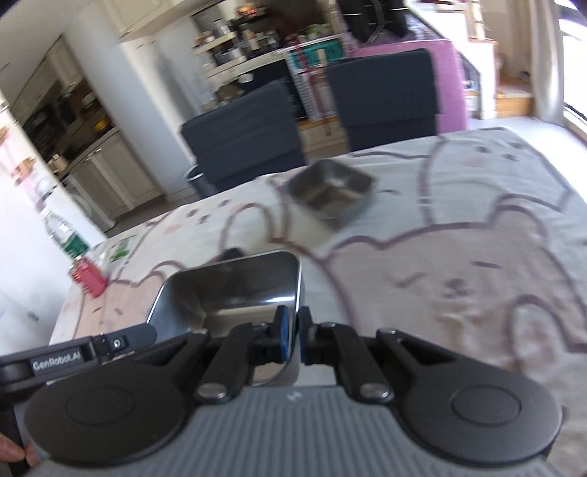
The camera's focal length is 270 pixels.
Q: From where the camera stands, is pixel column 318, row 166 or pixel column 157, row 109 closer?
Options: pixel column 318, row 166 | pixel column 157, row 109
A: pixel column 318, row 166
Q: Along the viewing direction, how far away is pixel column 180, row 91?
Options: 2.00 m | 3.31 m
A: 2.00 m
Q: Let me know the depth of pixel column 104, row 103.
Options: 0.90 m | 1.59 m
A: 1.59 m
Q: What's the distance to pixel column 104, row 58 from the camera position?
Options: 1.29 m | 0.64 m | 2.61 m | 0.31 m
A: 1.29 m
